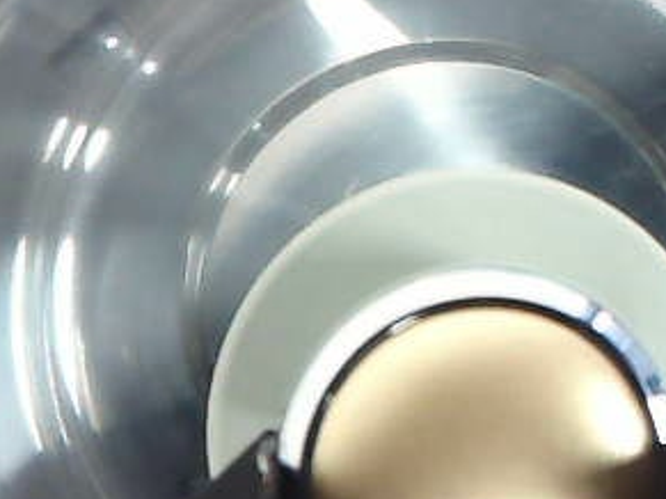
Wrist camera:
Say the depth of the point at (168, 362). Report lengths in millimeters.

275

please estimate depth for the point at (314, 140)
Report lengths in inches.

11

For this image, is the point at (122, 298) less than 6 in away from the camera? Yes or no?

no

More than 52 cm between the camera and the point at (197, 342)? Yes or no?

no

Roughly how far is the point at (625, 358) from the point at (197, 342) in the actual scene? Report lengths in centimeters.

18

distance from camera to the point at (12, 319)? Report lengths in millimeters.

239

